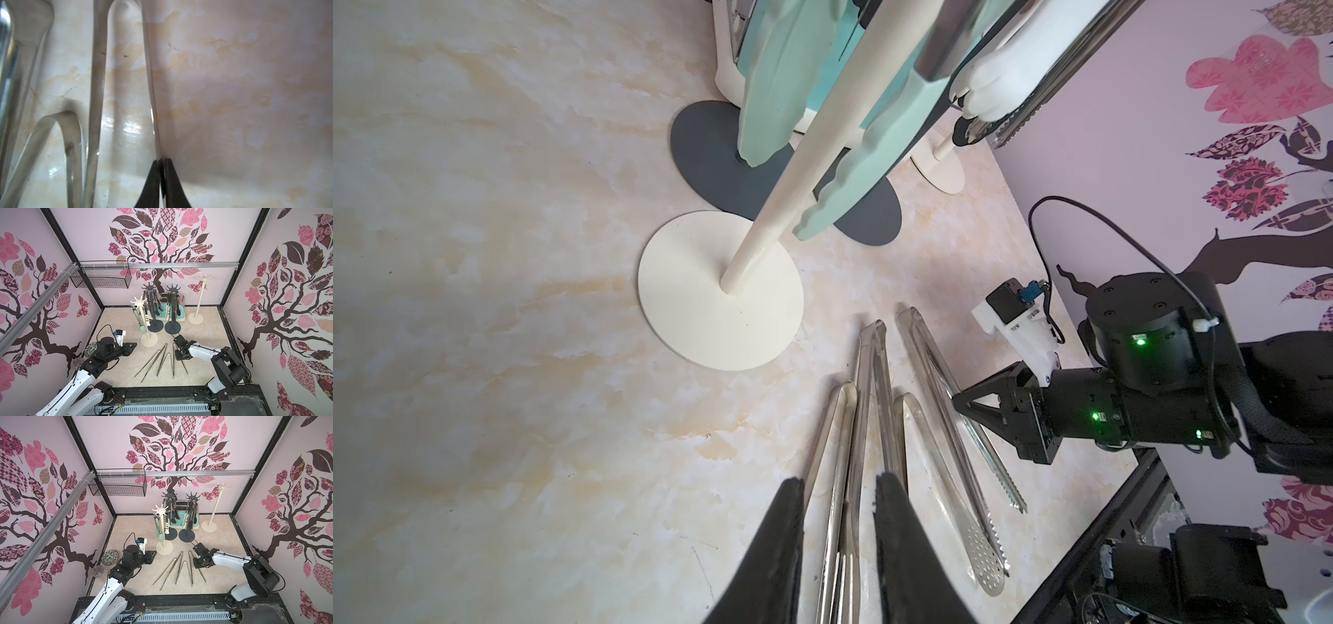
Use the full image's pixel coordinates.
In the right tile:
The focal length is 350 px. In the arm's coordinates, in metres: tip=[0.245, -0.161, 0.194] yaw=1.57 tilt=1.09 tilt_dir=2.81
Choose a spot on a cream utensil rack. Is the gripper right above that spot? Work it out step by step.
Cream utensil rack: at (723, 291)
Going straight down, the gripper lands at: (693, 507)
Gap right in the picture ≈ -0.007 m (measured parallel to the ground, though from here the point appears right of the landing spot)
Gap up in the picture ≈ 0.149 m
Picture right, in the arm's axes = (cos(yaw), sin(yaw)) = (cos(1.57), sin(1.57)) = (0.001, 1.000)
Picture up, in the arm's axes = (-sin(yaw), cos(yaw)) = (-1.000, 0.001)
Move = gap right × picture right + gap up × picture up = -0.007 × (0.001, 1.000) + 0.149 × (-1.000, 0.001) = (-0.149, -0.007) m
Goal = tip + move = (0.245, -0.161) + (-0.149, -0.007) = (0.096, -0.168) m
Length of the move = √((-0.149)² + (-0.007)²) = 0.149 m
Lined up (within 0.02 m)? 0.149 ≥ 0.02, so no
